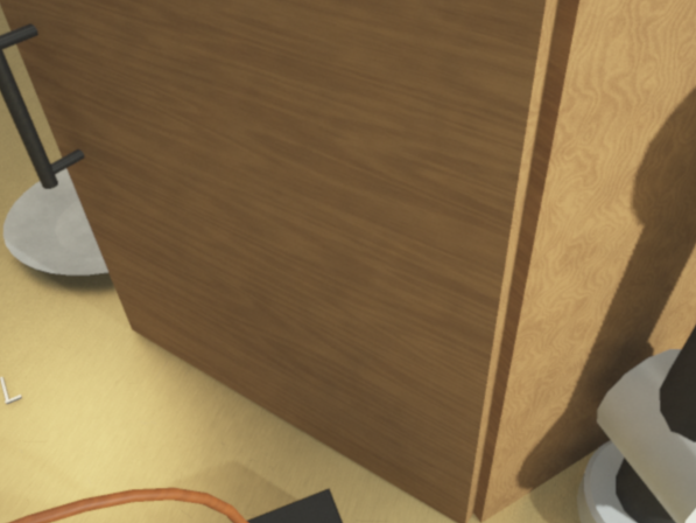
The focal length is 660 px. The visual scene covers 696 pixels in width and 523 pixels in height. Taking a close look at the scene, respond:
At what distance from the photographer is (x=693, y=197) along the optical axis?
1.202 feet

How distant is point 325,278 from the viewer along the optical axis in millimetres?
416

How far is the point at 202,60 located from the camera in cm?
36.6

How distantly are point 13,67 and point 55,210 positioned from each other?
0.426 m

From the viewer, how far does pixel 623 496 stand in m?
0.467

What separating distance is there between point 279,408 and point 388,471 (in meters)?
0.112

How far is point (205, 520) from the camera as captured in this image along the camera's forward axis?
0.524 m

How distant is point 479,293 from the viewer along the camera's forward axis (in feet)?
1.113

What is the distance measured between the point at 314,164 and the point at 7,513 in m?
0.392

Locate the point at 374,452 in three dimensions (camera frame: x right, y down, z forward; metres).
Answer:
(0.021, 0.149, 0.517)

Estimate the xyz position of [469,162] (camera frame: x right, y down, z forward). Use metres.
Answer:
(0.054, -0.044, 0.294)

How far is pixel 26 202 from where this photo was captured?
2.657ft

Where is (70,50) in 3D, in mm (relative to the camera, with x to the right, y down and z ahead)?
(-174, -133, 439)

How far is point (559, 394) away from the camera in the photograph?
434mm

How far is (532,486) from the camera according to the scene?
51.6 cm
